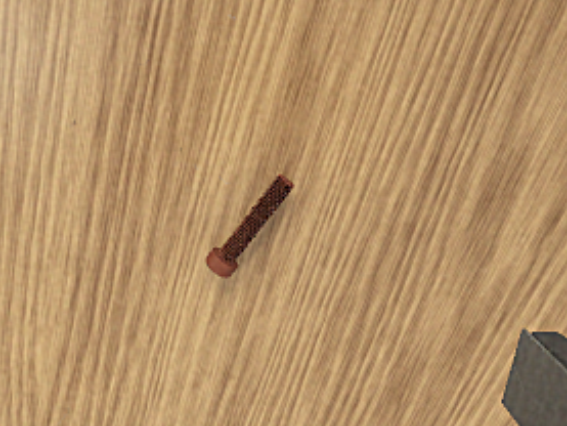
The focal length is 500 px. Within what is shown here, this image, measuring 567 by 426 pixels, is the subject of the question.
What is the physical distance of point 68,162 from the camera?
13.8 centimetres

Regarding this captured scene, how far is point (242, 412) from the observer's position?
0.171 m

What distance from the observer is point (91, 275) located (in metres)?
0.149

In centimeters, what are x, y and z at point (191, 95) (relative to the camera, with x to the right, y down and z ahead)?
(-2.5, -3.1, 13.6)

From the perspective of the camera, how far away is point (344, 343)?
0.165 metres

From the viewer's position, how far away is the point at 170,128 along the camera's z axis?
0.138 m

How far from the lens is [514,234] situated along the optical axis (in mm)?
158

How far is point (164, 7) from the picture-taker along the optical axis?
128 millimetres

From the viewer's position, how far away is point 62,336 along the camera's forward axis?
0.508 feet
